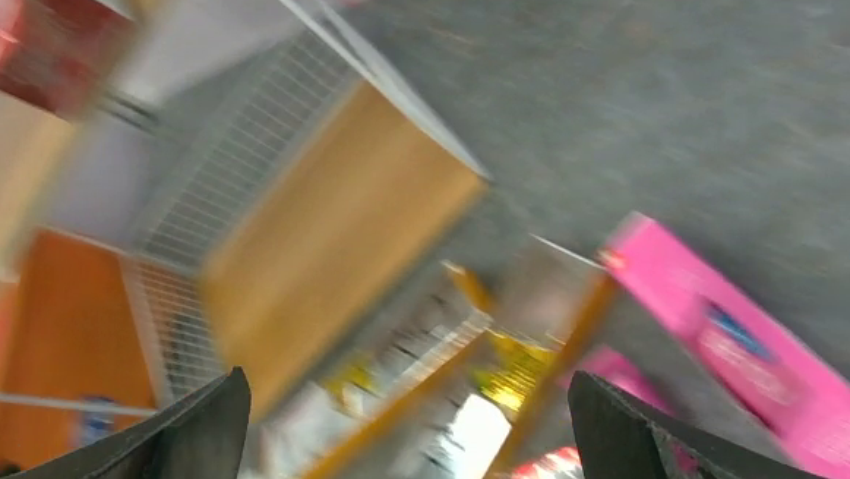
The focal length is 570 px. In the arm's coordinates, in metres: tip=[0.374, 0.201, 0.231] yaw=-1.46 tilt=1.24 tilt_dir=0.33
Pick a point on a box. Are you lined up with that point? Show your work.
Box: at (825, 426)
Spot straight below the gripper: (621, 441)
Gap right in the image ≈ 0.097 m
Gap up in the image ≈ -0.001 m
Image right, in the arm's axes = (cos(yaw), sin(yaw)) = (cos(-1.46), sin(-1.46)) = (0.111, -0.994)
Image up, in the arm's axes = (-sin(yaw), cos(yaw)) = (0.994, 0.111)
Move = gap right · image right + gap up · image up = 0.097 · (0.111, -0.994) + (-0.001) · (0.994, 0.111) = (0.010, -0.097) m
Target = tip + move = (0.374, 0.201) + (0.010, -0.097) = (0.384, 0.104) m
Length of the move = √(0.010² + (-0.097)²) = 0.098 m
Lined up (within 0.02 m)? 0.098 ≥ 0.02, so no
